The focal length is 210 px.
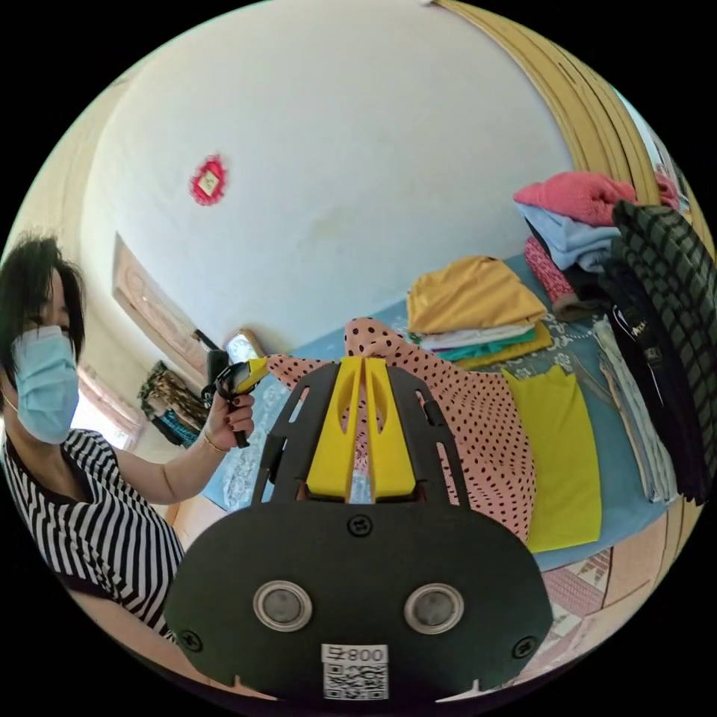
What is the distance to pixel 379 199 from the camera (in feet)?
2.151

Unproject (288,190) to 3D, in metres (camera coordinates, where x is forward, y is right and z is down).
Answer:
(0.652, -0.280, -0.706)

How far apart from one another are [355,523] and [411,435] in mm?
39

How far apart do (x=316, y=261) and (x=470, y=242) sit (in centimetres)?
67.1

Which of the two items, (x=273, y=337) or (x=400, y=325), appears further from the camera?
(x=273, y=337)

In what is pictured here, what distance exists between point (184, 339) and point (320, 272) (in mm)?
1600

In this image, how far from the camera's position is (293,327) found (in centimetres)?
117.5

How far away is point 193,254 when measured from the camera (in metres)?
0.885

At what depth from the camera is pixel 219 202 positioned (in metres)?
0.681

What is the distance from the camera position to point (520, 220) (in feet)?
1.890

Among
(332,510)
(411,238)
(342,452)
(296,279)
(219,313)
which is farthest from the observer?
(219,313)

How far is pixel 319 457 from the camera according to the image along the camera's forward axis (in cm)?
6.7

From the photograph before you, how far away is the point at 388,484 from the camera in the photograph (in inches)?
2.38

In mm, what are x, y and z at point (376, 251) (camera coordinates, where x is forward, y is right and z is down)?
(811, 79, -476)

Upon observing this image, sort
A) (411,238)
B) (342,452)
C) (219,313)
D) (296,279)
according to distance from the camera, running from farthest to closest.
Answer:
(219,313) > (296,279) > (411,238) > (342,452)

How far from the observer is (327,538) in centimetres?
4.1

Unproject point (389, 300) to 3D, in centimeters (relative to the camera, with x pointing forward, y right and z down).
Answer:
(96.4, 15.3, -30.3)

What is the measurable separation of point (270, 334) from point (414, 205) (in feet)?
3.449

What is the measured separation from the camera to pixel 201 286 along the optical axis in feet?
3.433

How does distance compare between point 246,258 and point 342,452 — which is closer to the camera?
point 342,452

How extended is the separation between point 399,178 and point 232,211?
0.749 meters

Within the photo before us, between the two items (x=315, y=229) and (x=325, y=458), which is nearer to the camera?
(x=325, y=458)

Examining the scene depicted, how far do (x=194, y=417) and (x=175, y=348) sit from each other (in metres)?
0.769
